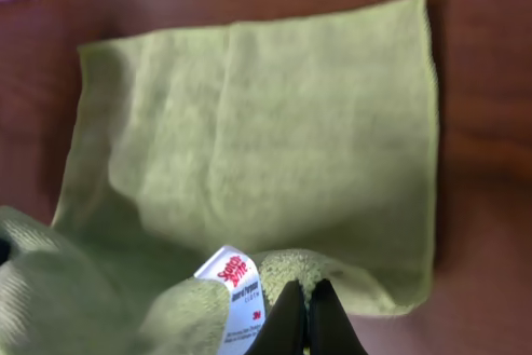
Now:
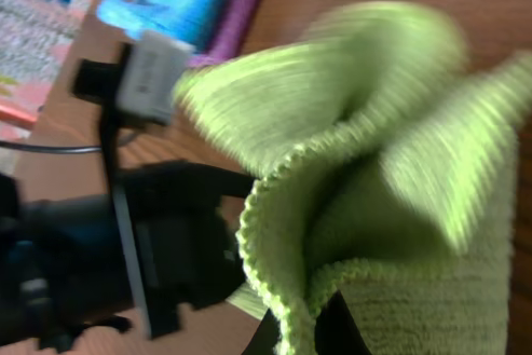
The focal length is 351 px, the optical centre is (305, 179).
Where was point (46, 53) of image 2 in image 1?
out of view
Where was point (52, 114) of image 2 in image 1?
out of view
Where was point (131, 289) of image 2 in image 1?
out of view
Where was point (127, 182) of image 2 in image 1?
moved
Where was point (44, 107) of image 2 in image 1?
out of view
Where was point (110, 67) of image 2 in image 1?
out of view
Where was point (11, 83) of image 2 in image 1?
out of view
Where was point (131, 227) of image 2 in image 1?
out of view
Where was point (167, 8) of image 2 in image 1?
out of view
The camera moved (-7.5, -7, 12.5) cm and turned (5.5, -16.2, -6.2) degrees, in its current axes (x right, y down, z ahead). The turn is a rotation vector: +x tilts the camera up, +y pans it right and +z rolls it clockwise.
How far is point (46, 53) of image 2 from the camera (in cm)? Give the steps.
Same point in image 1: out of view, so can't triangulate
Depth by eye ≈ 84.9 cm
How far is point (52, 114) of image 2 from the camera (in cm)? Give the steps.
Same point in image 1: out of view, so can't triangulate
Depth by eye ≈ 60.7 cm
